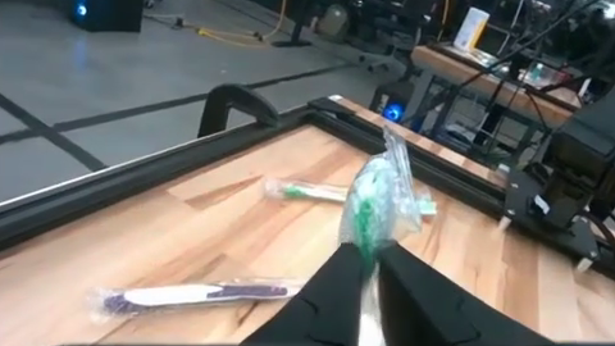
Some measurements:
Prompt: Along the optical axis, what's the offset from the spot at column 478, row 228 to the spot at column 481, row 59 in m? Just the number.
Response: 1.5

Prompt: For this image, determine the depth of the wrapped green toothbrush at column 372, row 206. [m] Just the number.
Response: 0.1

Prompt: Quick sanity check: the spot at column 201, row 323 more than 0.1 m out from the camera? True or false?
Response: True.

